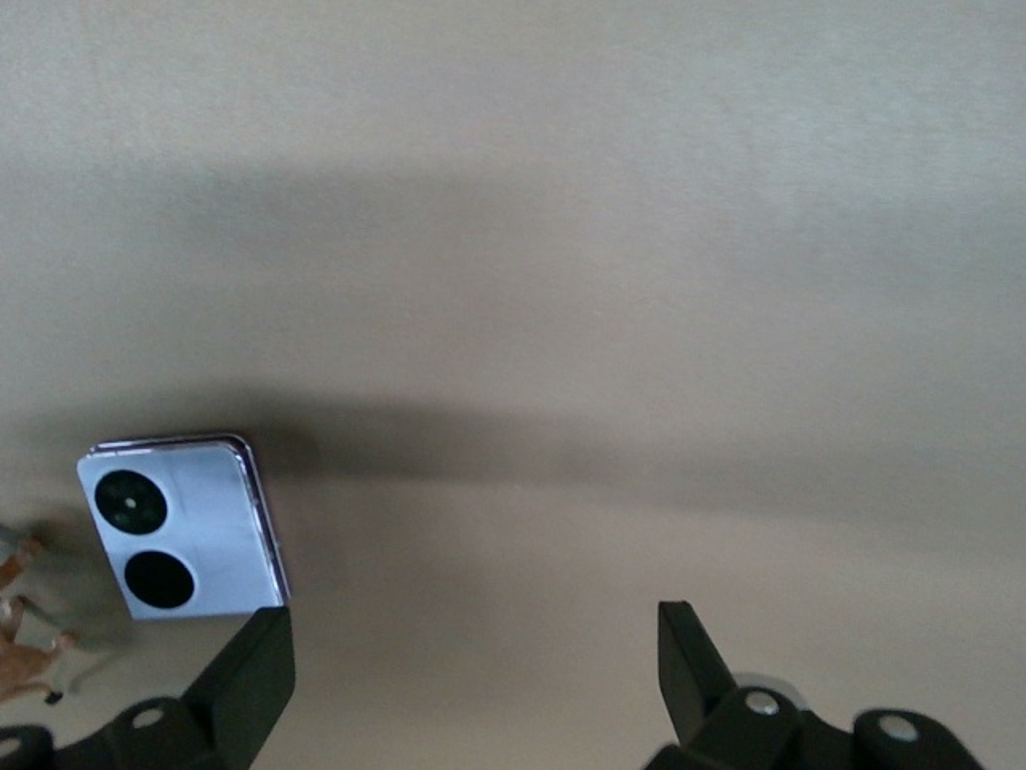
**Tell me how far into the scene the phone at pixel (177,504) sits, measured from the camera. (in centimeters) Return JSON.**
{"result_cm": 26}

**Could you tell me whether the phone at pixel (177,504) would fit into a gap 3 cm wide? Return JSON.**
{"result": false}

